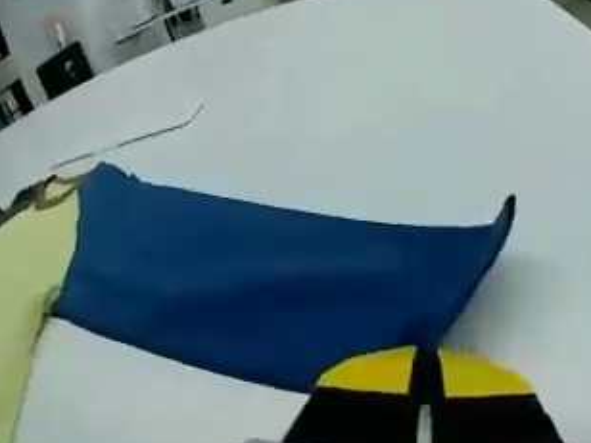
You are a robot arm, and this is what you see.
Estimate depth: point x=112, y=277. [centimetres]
approximately 27.8 cm
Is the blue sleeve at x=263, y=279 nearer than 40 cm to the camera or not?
yes
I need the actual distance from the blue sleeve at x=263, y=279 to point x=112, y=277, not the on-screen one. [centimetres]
approximately 13.3 cm
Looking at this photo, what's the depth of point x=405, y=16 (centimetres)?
approximately 52.5 cm
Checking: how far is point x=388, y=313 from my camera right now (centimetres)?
approximately 17.6 cm
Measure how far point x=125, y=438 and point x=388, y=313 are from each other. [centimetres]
approximately 15.4 cm
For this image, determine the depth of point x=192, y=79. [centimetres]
approximately 62.6 cm
